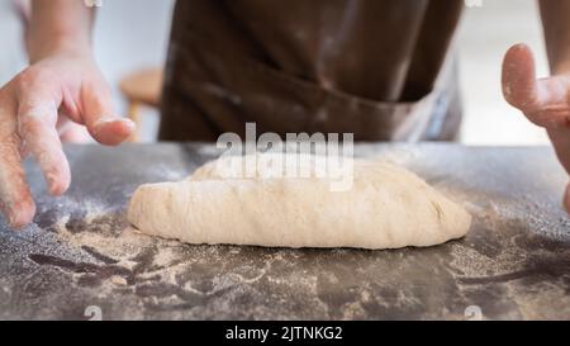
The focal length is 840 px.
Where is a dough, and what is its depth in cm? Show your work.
Position in the image: (298, 208)
Endpoints: (131, 205), (470, 216)
Apparent size = sqrt((470 - 131)**2 + (216 - 205)**2) = 339 px
True size ~ 28.0 cm
Distance from the camera = focal length * true size / apparent size = 840 * 28.0 / 339 = 69.4 cm
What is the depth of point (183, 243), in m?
0.692
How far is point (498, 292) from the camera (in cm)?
63.8
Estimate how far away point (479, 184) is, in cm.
81.4
